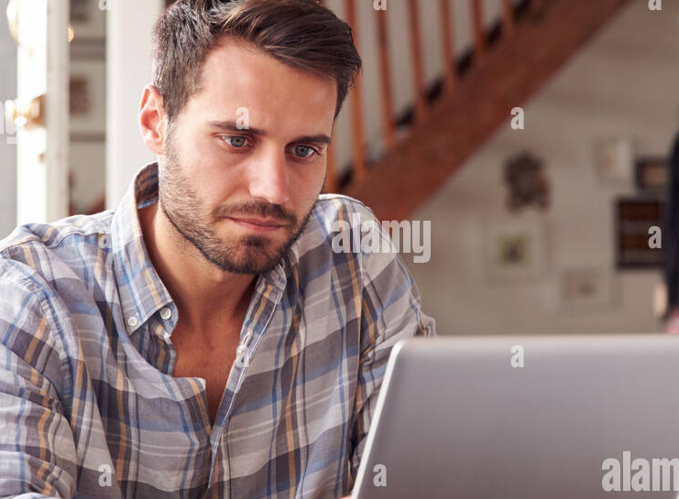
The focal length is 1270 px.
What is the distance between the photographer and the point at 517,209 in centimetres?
649

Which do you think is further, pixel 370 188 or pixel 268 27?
pixel 370 188

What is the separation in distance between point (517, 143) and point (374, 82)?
79cm

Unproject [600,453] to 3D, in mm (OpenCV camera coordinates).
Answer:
(184, 144, 889)

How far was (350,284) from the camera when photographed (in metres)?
1.53

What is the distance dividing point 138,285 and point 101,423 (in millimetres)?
154

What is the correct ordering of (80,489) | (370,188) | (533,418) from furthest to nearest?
(370,188) > (80,489) > (533,418)

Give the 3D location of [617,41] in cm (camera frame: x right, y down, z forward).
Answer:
(144, -108, 658)

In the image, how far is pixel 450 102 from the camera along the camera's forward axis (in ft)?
17.7

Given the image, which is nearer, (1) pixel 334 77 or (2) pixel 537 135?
(1) pixel 334 77

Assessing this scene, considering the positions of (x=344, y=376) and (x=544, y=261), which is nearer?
(x=344, y=376)

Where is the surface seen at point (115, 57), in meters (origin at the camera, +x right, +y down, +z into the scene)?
(-0.58, -0.50, 3.32)

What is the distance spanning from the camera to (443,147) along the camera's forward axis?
535 cm

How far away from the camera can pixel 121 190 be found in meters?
3.29

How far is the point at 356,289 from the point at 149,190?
0.27 meters

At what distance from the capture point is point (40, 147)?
212 centimetres

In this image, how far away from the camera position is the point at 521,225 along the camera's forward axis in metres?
6.50

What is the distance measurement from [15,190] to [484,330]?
3.90m

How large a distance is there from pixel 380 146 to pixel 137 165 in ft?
10.5

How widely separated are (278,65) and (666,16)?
18.6ft

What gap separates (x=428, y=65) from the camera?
6510 mm

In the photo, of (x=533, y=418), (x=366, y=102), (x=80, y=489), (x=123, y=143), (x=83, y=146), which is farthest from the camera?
(x=366, y=102)

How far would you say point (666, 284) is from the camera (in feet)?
13.1
